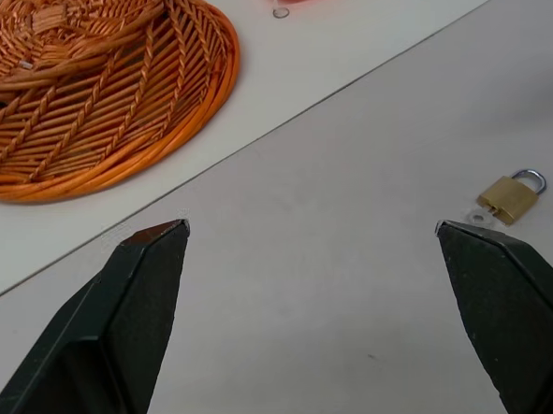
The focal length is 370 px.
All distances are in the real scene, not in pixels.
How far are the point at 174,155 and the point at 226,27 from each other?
0.147 m

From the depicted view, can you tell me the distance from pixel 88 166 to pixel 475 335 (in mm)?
269

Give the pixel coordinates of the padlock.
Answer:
(509, 197)

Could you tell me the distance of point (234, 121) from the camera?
0.303 meters

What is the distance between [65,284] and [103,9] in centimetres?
22.4

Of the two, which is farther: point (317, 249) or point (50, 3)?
point (50, 3)

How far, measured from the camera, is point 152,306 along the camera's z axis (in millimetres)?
75

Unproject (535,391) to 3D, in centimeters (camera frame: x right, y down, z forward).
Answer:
(4.6, 3.3, 6.4)

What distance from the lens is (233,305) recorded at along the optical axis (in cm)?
21.1

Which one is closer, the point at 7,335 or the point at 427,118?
the point at 7,335

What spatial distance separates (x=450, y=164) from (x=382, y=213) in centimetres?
6.0

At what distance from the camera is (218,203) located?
0.841 ft

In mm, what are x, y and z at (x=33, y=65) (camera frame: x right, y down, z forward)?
(-174, -101, 263)

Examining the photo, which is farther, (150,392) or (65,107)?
(65,107)

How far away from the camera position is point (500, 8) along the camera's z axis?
33.9 cm

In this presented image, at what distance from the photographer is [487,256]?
8.0 centimetres

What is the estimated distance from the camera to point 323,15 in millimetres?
378

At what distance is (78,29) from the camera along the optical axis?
0.287 m
